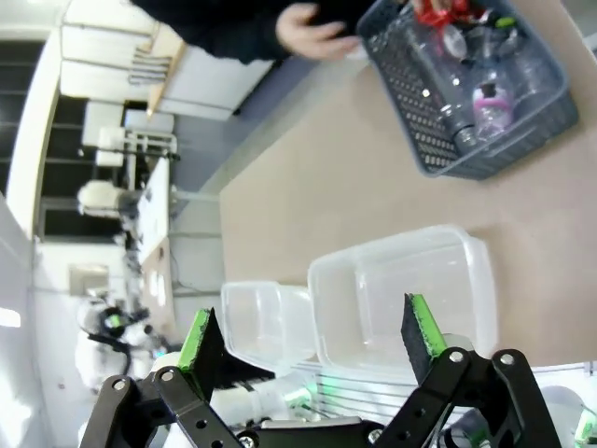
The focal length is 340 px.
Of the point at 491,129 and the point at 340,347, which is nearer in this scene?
the point at 491,129

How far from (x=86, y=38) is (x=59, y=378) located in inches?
181.77

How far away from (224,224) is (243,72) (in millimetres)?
2099

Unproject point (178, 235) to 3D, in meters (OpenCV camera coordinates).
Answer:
(-1.275, 0.041, 3.446)

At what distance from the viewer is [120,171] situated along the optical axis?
3998mm

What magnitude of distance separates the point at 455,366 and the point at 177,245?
360.2 cm

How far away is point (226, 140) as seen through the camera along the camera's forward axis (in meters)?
3.568

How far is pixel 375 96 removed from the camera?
0.618 metres

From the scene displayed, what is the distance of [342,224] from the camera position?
0.698m

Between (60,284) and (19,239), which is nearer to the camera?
(19,239)

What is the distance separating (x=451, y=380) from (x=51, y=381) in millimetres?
5427

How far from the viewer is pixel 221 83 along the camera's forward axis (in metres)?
2.888

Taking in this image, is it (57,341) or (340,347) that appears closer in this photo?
(340,347)

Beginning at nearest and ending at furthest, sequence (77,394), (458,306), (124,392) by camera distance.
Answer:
(124,392), (458,306), (77,394)

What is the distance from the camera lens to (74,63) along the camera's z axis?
343.8cm

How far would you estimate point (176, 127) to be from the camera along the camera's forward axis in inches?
195.74

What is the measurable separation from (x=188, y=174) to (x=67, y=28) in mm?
2666

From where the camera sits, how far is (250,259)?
102.9cm

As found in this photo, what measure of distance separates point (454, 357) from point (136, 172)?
4491 millimetres

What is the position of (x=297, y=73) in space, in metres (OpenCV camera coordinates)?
(-0.013, -1.261, 2.497)

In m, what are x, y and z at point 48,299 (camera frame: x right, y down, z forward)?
(-3.548, 0.953, 3.795)

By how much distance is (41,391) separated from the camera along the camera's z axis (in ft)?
11.238

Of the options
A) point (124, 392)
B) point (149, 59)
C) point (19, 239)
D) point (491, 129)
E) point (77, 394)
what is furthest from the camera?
point (77, 394)
